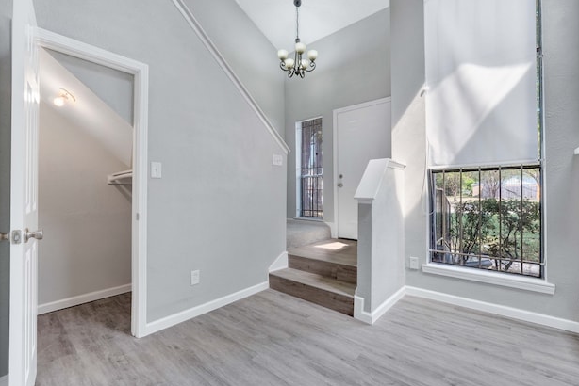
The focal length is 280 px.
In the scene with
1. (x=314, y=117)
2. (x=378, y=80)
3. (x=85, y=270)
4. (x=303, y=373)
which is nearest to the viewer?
(x=303, y=373)

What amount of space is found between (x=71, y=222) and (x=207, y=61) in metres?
2.02

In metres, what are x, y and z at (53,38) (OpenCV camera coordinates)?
(-1.42, -0.94, 1.67)

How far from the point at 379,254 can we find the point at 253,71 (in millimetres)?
3803

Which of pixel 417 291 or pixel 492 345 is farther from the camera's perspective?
pixel 417 291

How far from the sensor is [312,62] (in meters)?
3.81

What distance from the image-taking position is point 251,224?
9.64ft

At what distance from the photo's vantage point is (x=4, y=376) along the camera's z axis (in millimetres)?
1521

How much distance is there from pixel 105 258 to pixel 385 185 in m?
2.89

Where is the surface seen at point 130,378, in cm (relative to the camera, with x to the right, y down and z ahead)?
(-92, 107, 162)

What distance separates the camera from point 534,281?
2.30 meters

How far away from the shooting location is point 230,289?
2722 millimetres

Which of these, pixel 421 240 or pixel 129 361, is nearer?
pixel 129 361

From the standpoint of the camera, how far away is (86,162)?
2.78 m

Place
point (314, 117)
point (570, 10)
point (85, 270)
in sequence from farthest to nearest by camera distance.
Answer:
1. point (314, 117)
2. point (85, 270)
3. point (570, 10)

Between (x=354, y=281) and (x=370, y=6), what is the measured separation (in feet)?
12.1

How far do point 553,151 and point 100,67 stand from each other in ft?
11.3

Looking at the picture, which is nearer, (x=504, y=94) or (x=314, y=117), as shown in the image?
(x=504, y=94)

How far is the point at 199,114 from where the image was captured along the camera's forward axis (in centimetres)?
244

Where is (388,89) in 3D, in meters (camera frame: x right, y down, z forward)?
(1.34, -1.40, 3.83)

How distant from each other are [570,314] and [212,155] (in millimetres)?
3112

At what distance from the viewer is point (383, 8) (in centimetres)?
391

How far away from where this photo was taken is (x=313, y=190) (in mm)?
4850
